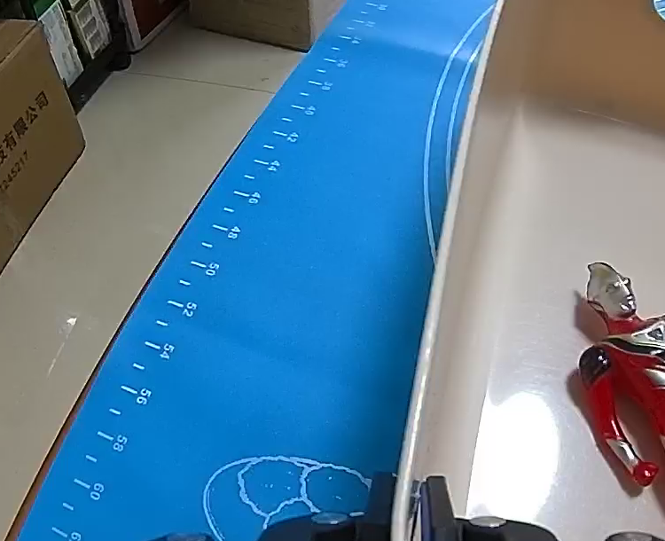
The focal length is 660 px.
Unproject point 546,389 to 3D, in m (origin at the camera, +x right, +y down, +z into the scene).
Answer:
(0.078, 0.043, 0.231)

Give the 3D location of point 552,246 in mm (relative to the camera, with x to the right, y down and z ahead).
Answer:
(92, -11, 268)

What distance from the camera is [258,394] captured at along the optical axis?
9.35 inches

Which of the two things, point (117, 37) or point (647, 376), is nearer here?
point (647, 376)

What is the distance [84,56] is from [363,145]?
84.5 centimetres

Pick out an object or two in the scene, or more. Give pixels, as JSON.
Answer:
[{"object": "cream bin", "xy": [500, 107]}]

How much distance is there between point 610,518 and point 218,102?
0.919 metres

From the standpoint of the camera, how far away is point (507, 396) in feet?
0.755

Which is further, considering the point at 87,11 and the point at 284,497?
the point at 87,11

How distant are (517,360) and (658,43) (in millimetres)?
171

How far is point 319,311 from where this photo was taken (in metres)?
0.256

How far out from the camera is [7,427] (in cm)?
71.3

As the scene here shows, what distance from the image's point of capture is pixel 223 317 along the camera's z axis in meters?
0.256

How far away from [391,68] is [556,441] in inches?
8.27

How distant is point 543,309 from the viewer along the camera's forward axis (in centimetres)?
25.1

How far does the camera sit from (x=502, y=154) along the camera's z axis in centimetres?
28.3

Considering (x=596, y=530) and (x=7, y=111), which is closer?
(x=596, y=530)

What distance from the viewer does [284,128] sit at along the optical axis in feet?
1.029
